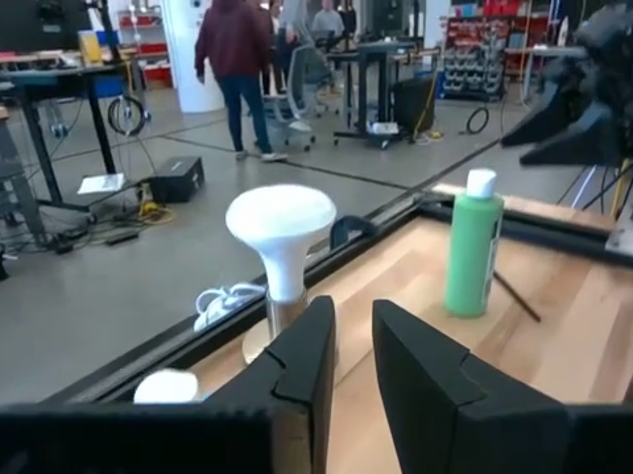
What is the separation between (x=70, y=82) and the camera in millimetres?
2683

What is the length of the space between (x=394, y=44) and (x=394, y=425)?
4.31 m

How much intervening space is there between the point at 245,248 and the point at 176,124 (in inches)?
131.87

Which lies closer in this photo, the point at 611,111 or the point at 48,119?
the point at 611,111

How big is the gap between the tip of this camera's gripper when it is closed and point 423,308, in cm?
41.6

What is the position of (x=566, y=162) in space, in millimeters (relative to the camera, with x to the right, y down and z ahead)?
(228, -68, 390)

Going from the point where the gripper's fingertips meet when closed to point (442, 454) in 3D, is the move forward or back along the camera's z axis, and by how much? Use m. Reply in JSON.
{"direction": "back", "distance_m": 0.046}

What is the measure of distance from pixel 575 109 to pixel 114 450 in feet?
1.65

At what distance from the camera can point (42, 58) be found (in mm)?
2696

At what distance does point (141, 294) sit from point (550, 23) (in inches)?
213.66

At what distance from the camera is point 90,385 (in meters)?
1.57

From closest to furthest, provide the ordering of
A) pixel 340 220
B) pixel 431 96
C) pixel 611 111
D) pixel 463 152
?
pixel 611 111 → pixel 340 220 → pixel 463 152 → pixel 431 96

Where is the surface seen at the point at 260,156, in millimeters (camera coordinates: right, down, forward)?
(-539, -777, 4104)

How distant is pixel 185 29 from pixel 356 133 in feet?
8.38

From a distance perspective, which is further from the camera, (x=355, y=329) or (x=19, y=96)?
(x=19, y=96)

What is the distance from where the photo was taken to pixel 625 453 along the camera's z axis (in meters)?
0.04

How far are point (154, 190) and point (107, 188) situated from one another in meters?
0.32

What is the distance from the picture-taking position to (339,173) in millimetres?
3617

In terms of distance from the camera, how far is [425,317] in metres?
0.49

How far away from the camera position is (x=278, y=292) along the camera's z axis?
1.274 feet

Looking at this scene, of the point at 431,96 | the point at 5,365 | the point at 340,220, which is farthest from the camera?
the point at 431,96

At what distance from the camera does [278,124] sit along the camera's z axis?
419.3cm

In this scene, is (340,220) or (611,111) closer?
(611,111)

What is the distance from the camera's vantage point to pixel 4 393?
1.55 m

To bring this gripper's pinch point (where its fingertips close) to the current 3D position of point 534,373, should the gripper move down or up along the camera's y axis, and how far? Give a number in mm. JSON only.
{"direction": "down", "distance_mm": 109}

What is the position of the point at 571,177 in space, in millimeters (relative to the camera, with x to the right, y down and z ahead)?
(1944, -458, 3250)

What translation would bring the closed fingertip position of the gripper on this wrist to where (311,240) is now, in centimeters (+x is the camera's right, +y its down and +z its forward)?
(-1.3, -1.7, 23.7)
